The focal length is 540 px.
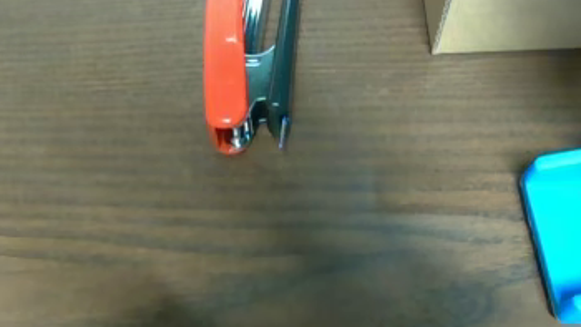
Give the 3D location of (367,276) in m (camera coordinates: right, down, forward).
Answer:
(0.025, 0.038, 0.180)

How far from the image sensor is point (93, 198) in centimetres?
19.7

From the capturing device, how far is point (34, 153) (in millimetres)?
207

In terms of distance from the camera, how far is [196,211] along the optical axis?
7.59 inches

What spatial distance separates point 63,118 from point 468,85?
162mm

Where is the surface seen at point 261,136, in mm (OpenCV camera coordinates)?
(-11, -10, 207)

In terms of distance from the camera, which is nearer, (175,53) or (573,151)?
(573,151)

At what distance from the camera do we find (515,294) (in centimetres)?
17.6

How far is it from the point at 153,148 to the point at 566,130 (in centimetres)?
15.5

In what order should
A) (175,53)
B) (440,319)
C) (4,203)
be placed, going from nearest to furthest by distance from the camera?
(440,319)
(4,203)
(175,53)

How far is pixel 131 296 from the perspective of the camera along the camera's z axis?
0.585 feet

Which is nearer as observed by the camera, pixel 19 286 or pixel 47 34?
pixel 19 286

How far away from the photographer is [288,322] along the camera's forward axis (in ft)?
0.57

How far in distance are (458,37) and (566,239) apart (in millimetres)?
86

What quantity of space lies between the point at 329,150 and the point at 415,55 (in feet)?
0.19

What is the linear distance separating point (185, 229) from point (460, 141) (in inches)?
4.17

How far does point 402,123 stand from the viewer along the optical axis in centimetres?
20.8

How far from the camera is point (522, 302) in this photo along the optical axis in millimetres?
174

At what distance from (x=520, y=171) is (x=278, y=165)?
8.7 cm

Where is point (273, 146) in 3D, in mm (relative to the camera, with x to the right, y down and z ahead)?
(-7, -6, 205)

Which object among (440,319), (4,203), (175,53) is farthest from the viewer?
(175,53)

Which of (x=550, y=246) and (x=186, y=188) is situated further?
(x=186, y=188)

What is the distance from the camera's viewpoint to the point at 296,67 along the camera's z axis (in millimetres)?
222
